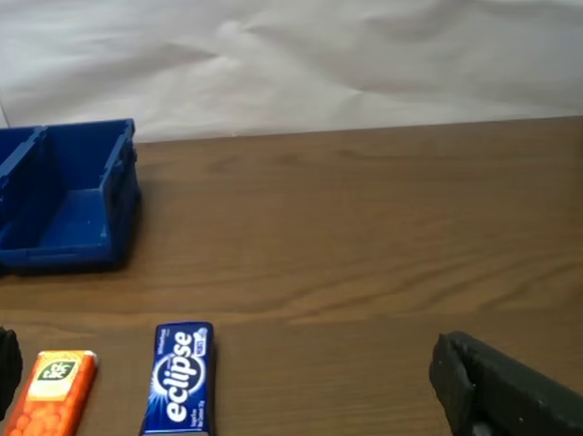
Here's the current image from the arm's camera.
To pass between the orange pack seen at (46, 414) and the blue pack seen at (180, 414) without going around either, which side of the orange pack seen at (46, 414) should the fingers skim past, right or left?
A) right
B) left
A
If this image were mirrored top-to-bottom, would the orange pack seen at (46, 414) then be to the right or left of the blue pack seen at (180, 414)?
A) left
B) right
A
